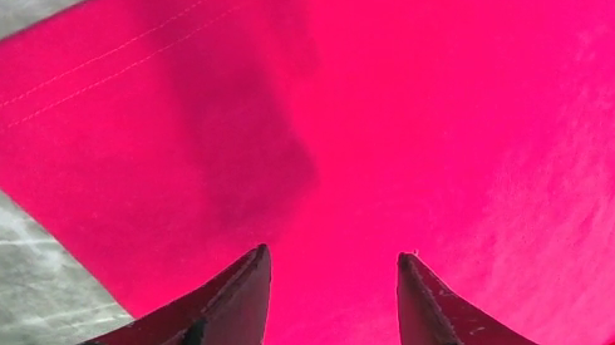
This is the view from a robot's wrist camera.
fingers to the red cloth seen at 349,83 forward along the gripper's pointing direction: 70 millimeters.
